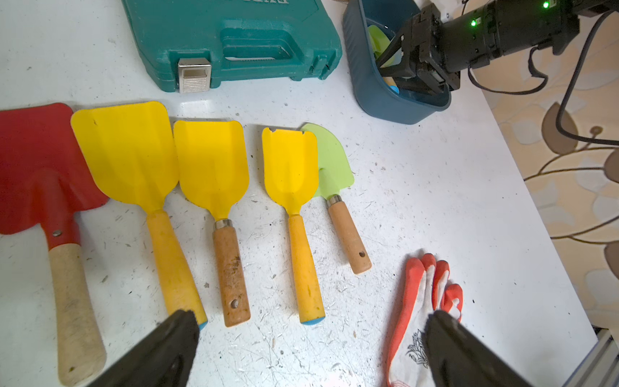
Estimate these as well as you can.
does the spot at (102,138) sit closer to the lens than the spot at (387,225) does
Write 1 for yes and 0 for no.
Answer:
1
Find the distance between the spot at (587,267) and the camera. Use centimetres.
Answer:
About 52.8 centimeters
Roughly how far is the spot at (590,324) from the spot at (32,238) in the actual scene? Use centimetres.
Answer:
About 92.7 centimeters
What's the distance to the spot at (32,238) from the camera position? Use centimetres.
Answer:
About 19.0 centimeters
